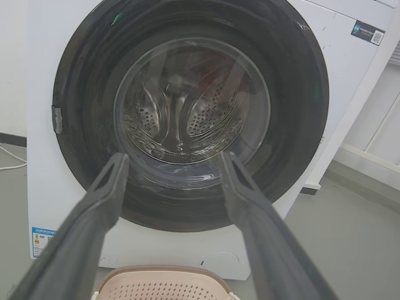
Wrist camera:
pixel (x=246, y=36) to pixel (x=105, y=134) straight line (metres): 0.31
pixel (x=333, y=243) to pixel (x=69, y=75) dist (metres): 1.19
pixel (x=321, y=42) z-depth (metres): 0.43
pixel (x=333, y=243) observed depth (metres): 1.06
